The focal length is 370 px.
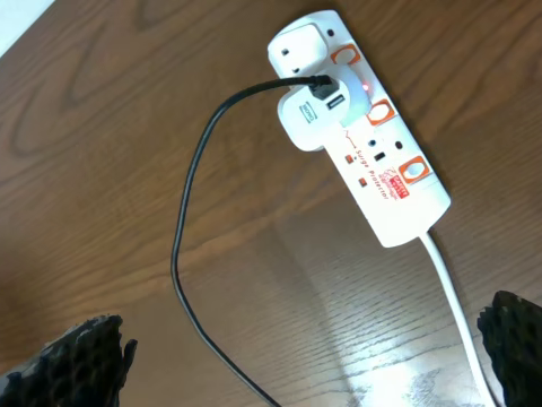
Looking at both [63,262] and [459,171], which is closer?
[459,171]

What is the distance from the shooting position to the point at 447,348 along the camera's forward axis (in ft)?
1.031

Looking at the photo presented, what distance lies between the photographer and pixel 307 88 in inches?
10.83

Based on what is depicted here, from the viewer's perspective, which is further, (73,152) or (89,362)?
(73,152)

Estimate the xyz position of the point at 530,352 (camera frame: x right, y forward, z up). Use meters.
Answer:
(0.055, 0.074, -0.031)

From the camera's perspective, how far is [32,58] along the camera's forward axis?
0.453m

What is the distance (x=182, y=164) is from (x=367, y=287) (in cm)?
22.5

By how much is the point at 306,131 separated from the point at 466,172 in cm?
13.9

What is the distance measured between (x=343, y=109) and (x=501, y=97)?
0.132 m

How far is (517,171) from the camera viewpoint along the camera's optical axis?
11.10 inches

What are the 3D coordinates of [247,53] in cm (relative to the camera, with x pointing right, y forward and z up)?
(-2.2, 35.3, 14.4)

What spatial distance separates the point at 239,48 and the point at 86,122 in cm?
20.7

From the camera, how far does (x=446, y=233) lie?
0.305 m

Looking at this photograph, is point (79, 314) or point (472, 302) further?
point (79, 314)

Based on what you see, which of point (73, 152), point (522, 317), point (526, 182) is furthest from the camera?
point (73, 152)

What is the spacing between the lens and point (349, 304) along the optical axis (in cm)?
34.2

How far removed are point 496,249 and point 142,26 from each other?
406 millimetres

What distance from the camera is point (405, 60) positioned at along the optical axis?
30.4 centimetres

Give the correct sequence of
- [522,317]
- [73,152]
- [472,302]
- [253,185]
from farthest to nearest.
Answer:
[73,152] > [253,185] > [472,302] > [522,317]

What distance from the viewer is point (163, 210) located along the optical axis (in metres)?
0.406

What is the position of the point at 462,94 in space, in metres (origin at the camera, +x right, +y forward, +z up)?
(0.158, 0.292, 0.090)

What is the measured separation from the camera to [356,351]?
344 mm

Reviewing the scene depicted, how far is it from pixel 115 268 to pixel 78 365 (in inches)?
15.21
